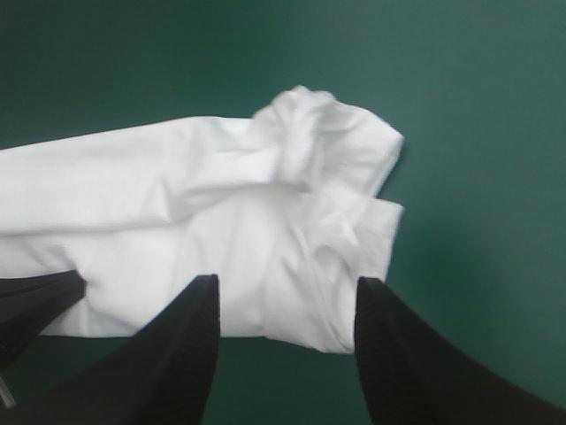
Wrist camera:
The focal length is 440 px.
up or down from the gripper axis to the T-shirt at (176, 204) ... Down.
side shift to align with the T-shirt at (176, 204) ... 3.2in to the left.
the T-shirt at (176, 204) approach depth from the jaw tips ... 8.0in.
